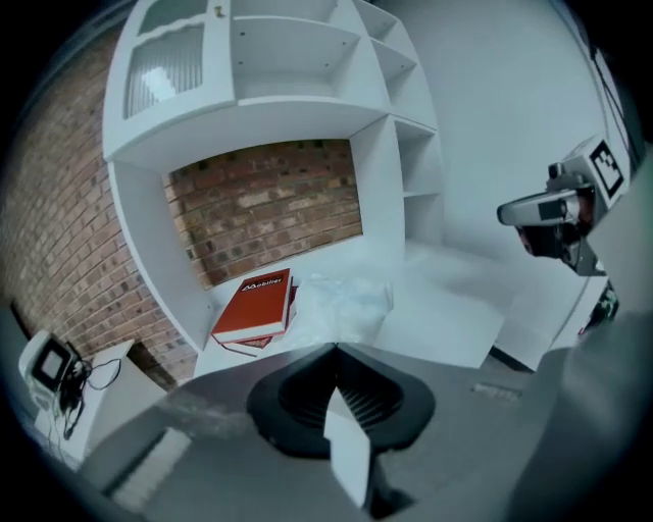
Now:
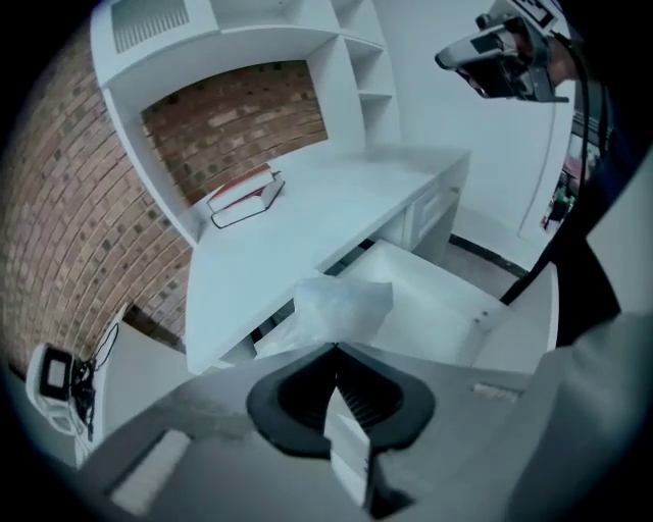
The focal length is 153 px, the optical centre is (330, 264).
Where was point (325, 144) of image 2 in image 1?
[360, 240]
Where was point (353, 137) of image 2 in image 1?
[391, 244]
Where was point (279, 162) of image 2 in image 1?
[307, 256]
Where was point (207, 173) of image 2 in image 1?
[231, 255]
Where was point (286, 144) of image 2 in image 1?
[317, 235]
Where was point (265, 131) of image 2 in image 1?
[297, 219]
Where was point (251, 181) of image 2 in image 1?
[257, 331]
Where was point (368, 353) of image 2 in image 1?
on the gripper
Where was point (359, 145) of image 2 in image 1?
[396, 255]
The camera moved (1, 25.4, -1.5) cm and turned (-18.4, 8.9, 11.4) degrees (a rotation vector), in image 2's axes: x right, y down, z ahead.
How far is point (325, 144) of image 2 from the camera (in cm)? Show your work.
Same point in image 1: (360, 240)
Lens distortion: too large to triangulate
Depth ≈ 62.7 cm
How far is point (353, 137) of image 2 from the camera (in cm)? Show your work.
Same point in image 1: (391, 244)
Lens distortion: too large to triangulate
Depth ≈ 52.8 cm
